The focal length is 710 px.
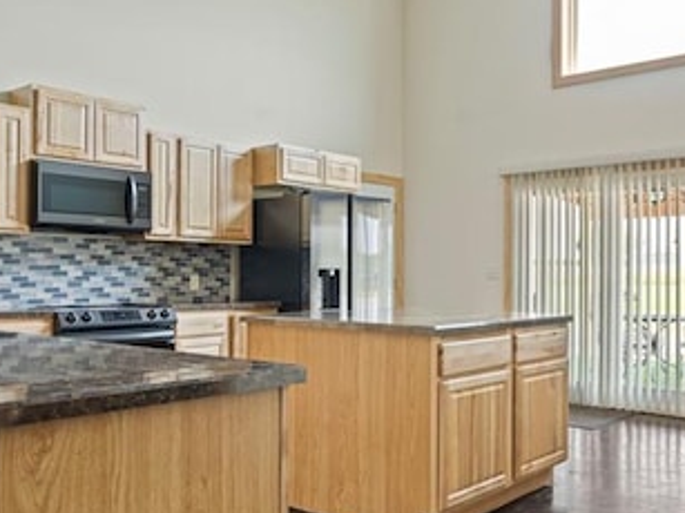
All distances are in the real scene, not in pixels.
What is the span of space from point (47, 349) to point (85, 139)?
9.45ft

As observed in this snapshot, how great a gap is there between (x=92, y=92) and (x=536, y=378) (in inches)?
137

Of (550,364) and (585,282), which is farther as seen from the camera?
(585,282)

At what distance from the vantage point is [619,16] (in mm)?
5763

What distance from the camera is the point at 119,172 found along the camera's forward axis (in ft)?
15.2

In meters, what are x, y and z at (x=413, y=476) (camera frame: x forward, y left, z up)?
(2.78, -0.29, -0.88)

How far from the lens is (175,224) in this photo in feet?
16.4

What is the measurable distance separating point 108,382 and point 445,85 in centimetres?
603

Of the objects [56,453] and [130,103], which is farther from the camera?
[130,103]

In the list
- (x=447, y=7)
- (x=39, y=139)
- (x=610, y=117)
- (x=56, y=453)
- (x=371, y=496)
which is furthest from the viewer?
(x=447, y=7)

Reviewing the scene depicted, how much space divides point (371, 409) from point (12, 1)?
345cm

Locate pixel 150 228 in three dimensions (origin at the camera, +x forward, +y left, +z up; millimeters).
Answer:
(4813, 1221, 173)

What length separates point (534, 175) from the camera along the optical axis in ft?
20.0

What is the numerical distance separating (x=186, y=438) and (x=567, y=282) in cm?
502

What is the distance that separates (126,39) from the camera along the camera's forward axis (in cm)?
513

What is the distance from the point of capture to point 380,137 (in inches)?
276

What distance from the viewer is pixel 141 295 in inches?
205

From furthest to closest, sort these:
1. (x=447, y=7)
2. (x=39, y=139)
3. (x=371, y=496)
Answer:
(x=447, y=7)
(x=39, y=139)
(x=371, y=496)

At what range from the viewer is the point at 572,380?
5.74 m

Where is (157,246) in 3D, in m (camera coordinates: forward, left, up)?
(5.31, 1.30, 0.06)

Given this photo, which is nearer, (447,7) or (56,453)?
(56,453)

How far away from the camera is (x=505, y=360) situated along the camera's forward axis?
122 inches

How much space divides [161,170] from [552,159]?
3.18m
